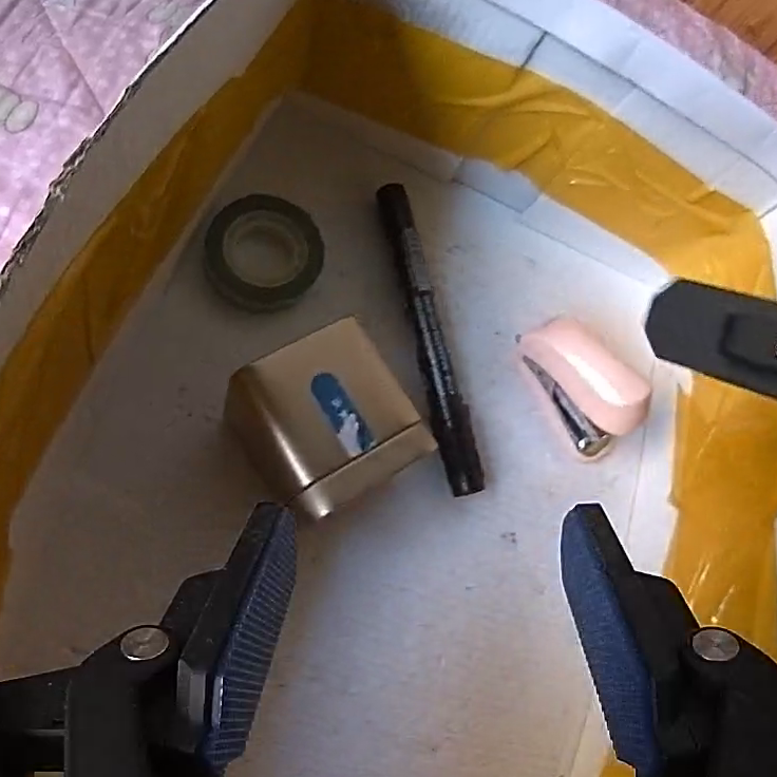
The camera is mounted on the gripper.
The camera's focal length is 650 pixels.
Q1. Would you need to add to the dark green tape roll's x-coordinate to reach the centre's x?
A1. yes

Q2. Taking max over x of the image's centre point and the dark green tape roll, which would be picked, the centre or the object?
A2. the centre

